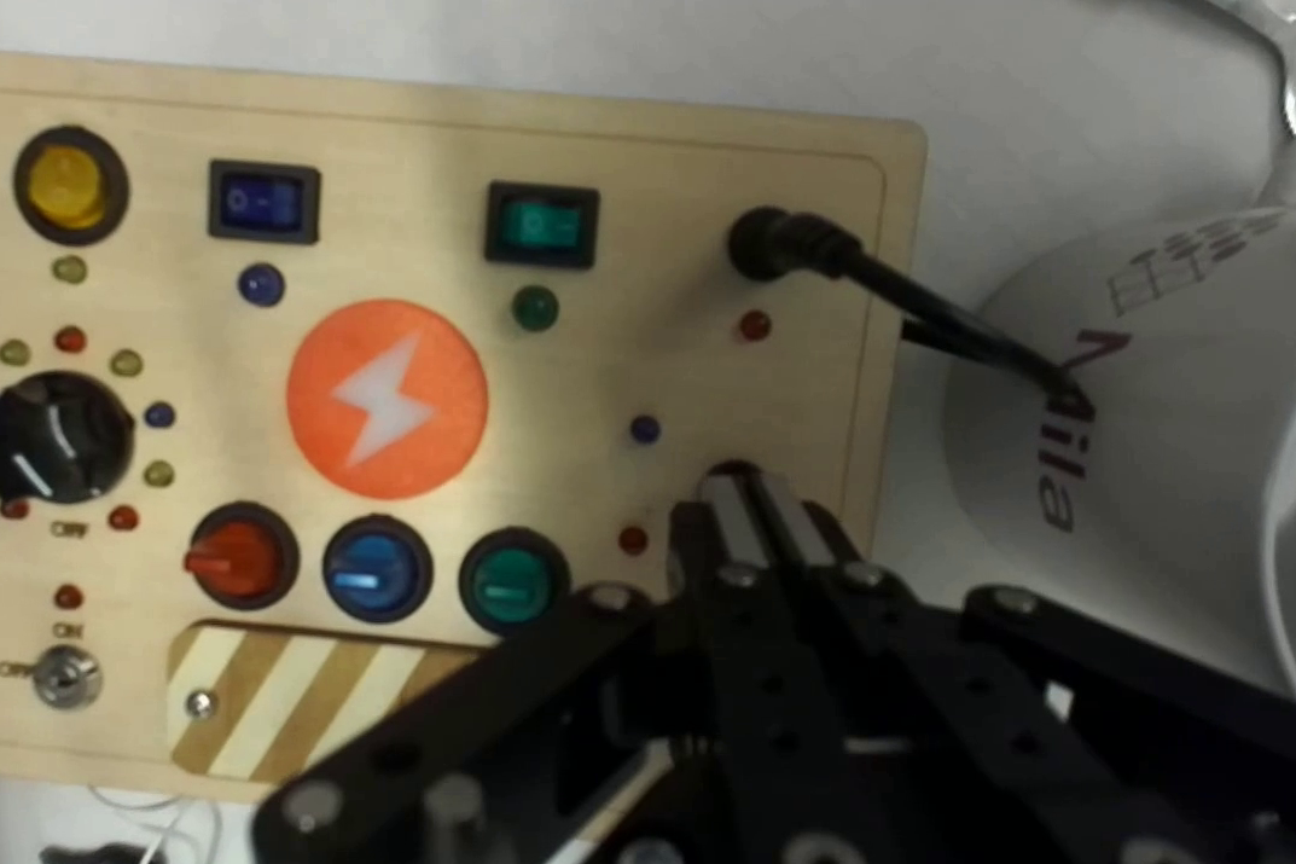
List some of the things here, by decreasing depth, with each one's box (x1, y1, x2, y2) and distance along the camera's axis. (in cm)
- black plastic part: [190, 501, 300, 611], 17.8 cm
- black plastic part: [459, 527, 571, 637], 17.6 cm
- black plastic part: [12, 126, 130, 247], 17.0 cm
- black plastic part: [208, 160, 322, 245], 16.8 cm
- black plastic part: [484, 181, 600, 269], 16.7 cm
- black plastic part: [727, 207, 1087, 402], 15.5 cm

